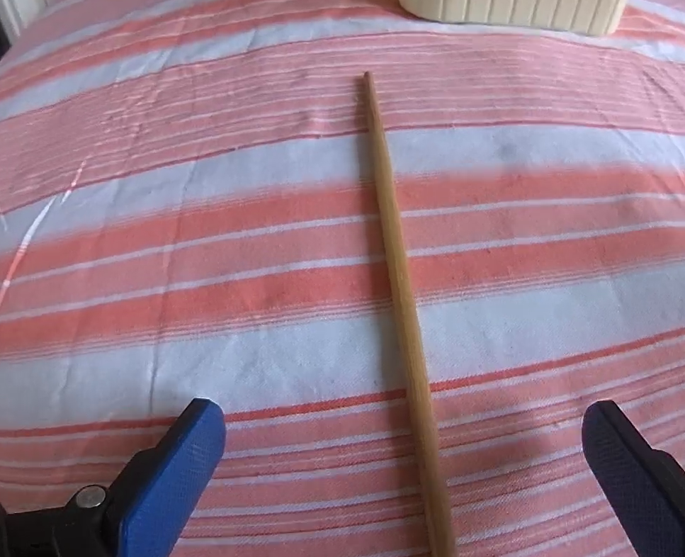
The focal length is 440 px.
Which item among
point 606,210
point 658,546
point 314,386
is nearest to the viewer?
point 658,546

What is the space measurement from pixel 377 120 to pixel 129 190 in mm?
107

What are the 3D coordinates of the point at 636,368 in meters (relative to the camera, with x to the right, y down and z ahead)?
(0.093, 0.029, 0.115)

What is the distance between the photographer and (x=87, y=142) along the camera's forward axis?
0.18 m

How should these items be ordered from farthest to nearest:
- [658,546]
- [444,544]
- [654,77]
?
1. [654,77]
2. [444,544]
3. [658,546]

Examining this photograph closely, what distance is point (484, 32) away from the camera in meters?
0.21

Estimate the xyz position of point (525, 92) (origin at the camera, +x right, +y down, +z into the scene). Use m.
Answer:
(0.086, -0.091, 0.185)

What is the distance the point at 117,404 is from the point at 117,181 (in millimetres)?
96

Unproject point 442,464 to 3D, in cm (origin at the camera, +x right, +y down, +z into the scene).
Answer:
(2.6, 5.0, 10.7)

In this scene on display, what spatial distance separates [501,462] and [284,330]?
7.3 cm

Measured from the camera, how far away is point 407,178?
0.16m

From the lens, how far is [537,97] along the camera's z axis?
0.599 ft

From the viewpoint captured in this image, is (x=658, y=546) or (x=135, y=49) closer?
(x=658, y=546)

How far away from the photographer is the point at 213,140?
0.574ft

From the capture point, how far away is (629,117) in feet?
0.58

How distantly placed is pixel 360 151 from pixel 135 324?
0.344 feet

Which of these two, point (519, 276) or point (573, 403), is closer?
point (573, 403)

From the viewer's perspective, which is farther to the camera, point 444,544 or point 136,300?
point 136,300

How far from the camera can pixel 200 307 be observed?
0.14 metres

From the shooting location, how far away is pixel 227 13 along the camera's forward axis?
0.24 meters

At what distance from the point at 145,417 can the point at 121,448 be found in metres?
0.01

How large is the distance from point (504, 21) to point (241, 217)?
0.655 ft

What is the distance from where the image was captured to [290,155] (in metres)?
0.17
